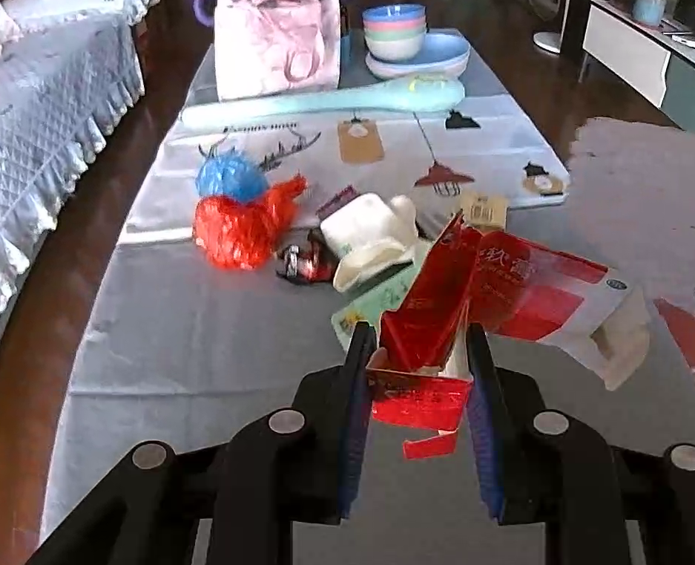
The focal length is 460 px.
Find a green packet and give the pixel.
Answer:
(373, 307)

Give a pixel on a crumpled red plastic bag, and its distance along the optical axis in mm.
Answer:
[243,225], 428 mm

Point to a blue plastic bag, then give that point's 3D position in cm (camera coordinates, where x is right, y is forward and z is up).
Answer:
[232, 177], at (-12.9, 48.6, 11.2)

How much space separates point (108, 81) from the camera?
1341mm

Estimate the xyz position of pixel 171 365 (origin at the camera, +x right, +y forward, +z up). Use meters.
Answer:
(-0.160, 0.389, -0.077)

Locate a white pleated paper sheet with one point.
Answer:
(666,191)

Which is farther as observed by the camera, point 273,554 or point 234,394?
point 234,394

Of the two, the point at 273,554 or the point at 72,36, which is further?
the point at 72,36

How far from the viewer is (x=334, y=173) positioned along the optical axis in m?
0.57

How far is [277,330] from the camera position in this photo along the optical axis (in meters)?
0.41

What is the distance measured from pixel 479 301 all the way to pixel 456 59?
702 millimetres

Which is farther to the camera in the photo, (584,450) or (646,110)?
(646,110)

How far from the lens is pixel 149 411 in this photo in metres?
0.36

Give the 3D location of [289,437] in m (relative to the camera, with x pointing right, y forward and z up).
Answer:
(-0.011, 0.079, -0.028)

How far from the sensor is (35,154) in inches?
37.69

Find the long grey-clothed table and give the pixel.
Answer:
[184,332]

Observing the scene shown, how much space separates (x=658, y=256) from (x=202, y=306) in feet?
1.33

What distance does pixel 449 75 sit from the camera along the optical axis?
666mm

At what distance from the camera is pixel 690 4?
1.03 m

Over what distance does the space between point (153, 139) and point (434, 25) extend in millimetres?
1739

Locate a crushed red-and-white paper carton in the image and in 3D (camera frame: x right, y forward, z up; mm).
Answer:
(499, 292), at (42, 124, -3)

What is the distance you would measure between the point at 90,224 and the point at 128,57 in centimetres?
77.5

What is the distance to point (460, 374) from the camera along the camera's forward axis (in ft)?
0.34
